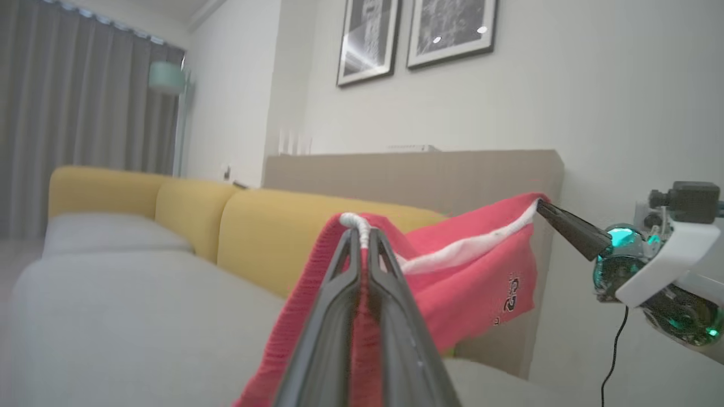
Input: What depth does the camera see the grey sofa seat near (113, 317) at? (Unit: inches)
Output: 22.7 in
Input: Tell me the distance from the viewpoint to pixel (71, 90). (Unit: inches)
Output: 90.2 in
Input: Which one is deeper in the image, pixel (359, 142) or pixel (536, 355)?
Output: pixel (359, 142)
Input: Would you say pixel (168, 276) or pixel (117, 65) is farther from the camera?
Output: pixel (117, 65)
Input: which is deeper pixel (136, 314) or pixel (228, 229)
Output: pixel (228, 229)
